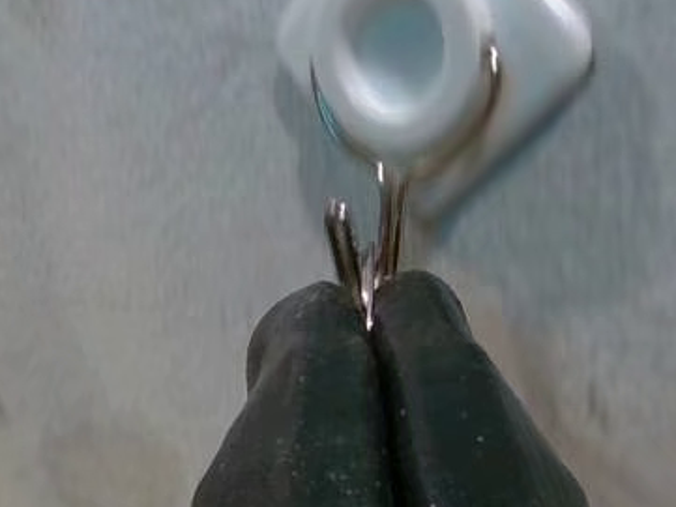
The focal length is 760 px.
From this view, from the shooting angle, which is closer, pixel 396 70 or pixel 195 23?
pixel 396 70

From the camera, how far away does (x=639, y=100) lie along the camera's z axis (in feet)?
0.307

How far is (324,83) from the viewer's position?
0.369 ft

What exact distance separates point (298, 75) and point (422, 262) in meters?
0.035

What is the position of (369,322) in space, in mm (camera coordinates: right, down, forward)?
(4, 9, 104)

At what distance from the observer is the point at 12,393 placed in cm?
21.5

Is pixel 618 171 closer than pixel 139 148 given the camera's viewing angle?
Yes

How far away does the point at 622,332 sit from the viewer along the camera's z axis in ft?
0.335

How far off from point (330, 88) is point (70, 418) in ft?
0.430

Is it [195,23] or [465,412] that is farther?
[195,23]

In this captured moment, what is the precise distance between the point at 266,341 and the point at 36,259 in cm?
11.2

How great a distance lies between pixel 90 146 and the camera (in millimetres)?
159

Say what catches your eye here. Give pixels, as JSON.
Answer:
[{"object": "key ring", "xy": [343, 238]}]

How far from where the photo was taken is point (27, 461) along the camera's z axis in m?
0.223

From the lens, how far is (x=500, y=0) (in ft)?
0.321

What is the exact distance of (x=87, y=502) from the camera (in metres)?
0.206

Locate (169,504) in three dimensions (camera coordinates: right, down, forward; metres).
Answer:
(-0.041, 0.060, 0.181)

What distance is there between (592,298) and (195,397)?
91mm
